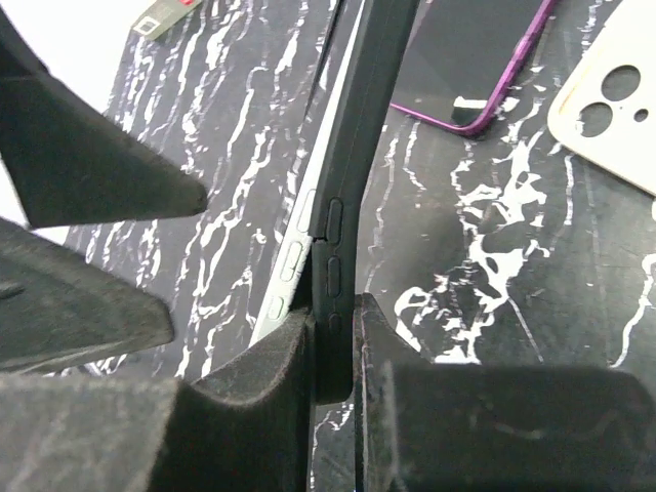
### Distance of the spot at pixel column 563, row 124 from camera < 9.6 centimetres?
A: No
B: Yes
A: No

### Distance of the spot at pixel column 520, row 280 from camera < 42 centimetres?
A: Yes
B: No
A: Yes

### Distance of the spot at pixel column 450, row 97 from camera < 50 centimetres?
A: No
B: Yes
B: Yes

